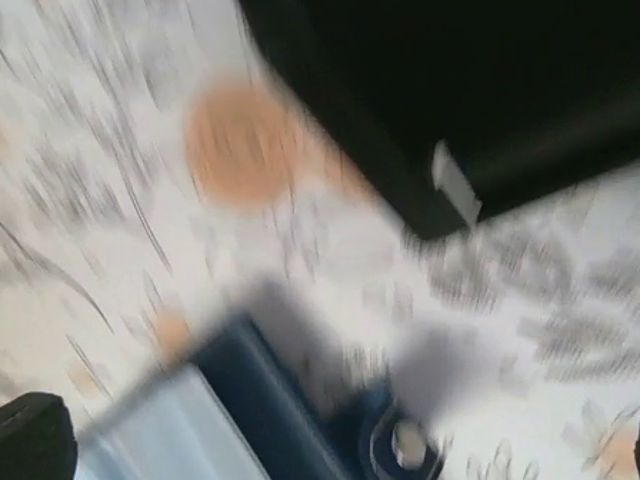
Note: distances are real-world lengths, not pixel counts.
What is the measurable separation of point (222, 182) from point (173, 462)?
9.3cm

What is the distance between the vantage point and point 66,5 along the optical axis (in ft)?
0.647

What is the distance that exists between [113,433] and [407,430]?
114 mm

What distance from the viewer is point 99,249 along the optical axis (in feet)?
0.684

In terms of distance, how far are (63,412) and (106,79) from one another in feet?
0.419

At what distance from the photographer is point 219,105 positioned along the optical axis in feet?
0.606

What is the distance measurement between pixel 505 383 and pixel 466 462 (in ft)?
0.087

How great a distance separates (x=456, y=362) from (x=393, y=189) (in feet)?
0.239

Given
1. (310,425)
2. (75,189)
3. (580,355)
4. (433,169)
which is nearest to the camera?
(433,169)

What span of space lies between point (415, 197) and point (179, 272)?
0.331ft

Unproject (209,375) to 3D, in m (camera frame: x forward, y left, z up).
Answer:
(0.195, 0.034, -0.042)

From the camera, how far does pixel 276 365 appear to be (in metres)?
0.189

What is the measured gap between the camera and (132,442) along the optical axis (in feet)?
0.700

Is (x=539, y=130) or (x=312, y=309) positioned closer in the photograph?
(x=539, y=130)

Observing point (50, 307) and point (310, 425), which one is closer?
point (310, 425)

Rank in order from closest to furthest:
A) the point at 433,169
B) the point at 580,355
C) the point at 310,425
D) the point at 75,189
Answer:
the point at 433,169, the point at 580,355, the point at 310,425, the point at 75,189

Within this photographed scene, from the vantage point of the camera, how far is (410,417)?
0.180 meters

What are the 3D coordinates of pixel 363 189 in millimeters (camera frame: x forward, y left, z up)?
(174, -13, 15)

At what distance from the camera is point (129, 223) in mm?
203

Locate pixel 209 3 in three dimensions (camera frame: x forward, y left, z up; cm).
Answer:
(18.0, 3.3, 7.0)

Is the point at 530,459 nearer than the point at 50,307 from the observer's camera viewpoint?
Yes

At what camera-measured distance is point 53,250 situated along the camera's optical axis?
0.705ft

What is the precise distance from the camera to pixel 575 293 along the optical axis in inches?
6.25
